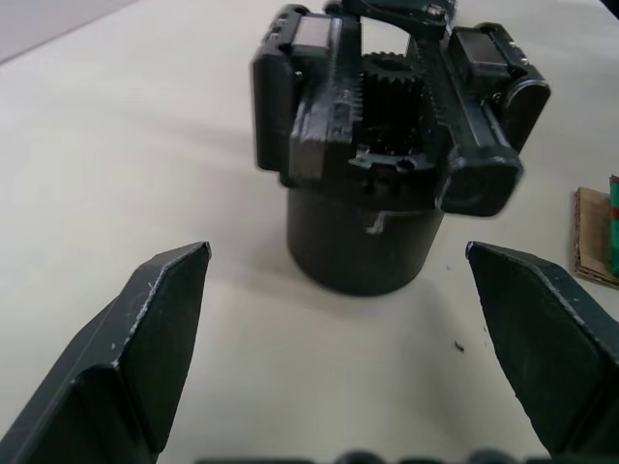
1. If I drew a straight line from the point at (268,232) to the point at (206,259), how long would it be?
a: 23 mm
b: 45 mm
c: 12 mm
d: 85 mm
b: 45 mm
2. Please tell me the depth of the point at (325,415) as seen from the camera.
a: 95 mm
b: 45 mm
a: 95 mm
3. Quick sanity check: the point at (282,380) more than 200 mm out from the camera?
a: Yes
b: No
b: No
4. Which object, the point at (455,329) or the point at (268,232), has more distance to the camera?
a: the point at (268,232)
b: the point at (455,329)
a: the point at (268,232)
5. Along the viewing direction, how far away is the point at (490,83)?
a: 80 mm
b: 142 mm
a: 80 mm
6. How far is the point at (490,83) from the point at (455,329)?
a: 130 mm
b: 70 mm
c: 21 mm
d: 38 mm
b: 70 mm
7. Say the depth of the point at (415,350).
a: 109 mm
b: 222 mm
a: 109 mm
